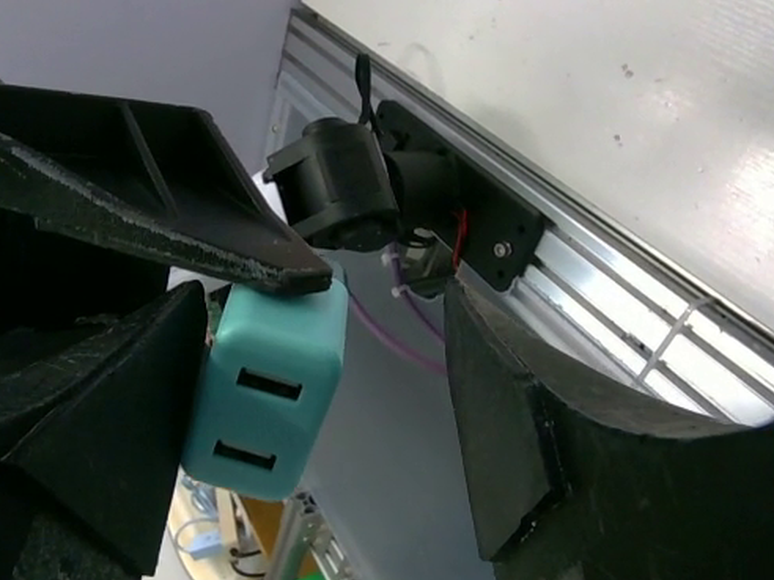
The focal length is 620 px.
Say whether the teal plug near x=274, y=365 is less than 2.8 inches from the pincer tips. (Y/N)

Y

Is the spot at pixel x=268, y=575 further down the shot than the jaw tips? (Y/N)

Y

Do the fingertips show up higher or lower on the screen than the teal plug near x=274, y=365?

higher

